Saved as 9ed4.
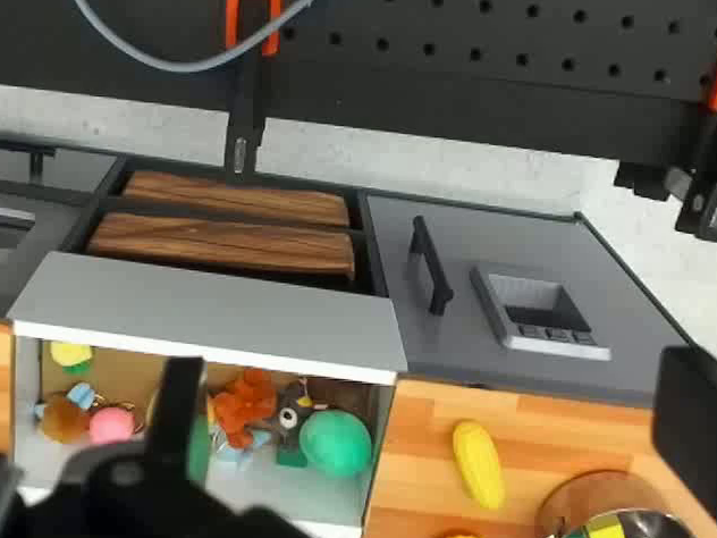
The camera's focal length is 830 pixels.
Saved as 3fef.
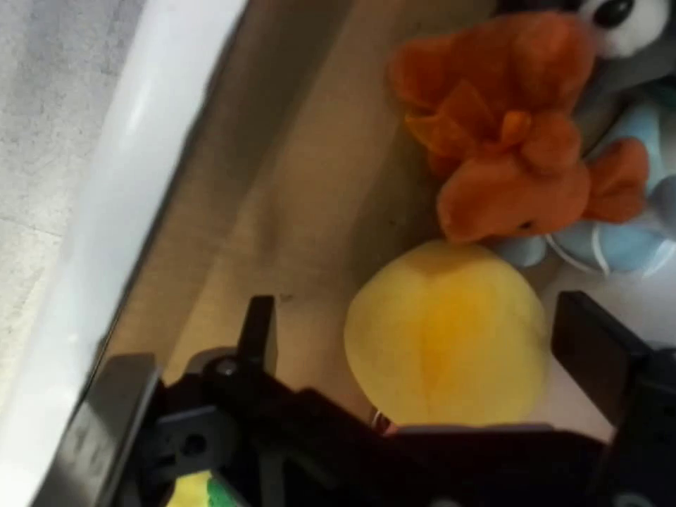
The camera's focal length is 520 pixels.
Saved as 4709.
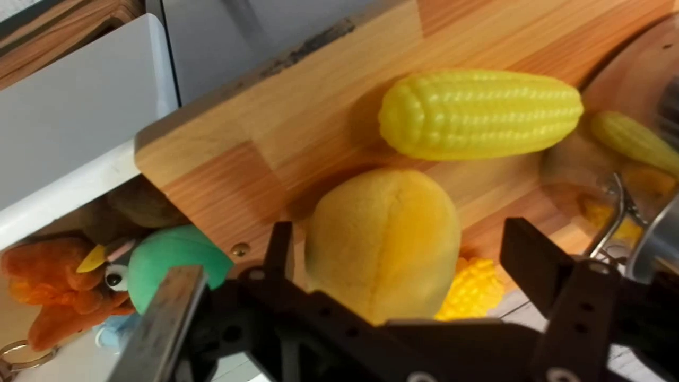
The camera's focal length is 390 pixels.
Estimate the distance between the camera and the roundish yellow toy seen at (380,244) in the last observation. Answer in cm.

14.2

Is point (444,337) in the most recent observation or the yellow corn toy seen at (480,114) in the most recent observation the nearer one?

point (444,337) in the most recent observation

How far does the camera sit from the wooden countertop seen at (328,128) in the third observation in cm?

15.3

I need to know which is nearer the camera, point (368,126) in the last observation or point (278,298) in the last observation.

point (278,298) in the last observation

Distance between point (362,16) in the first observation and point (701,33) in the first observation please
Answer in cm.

19.0

